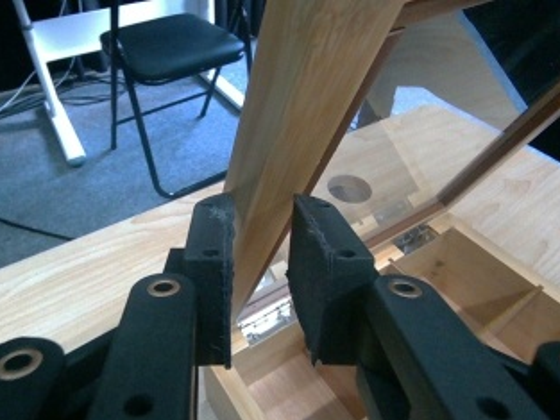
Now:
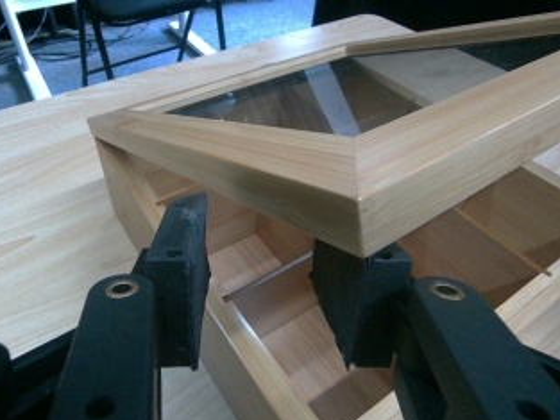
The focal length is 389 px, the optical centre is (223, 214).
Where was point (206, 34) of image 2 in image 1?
[235, 77]
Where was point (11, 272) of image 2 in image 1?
out of view
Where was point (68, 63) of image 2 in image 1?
[95, 107]
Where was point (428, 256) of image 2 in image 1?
out of view
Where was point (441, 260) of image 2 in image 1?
out of view
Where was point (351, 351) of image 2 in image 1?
on the gripper
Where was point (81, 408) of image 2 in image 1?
on the gripper
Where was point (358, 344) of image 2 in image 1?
on the gripper
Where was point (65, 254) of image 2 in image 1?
out of view
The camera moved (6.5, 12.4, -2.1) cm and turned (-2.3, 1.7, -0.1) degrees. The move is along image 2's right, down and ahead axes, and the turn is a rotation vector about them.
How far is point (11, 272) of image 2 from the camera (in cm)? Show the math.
Same point in image 1: out of view, so can't triangulate
Estimated depth: about 26.7 cm
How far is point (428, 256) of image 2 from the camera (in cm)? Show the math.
Same point in image 1: out of view, so can't triangulate
Estimated depth: about 23.9 cm
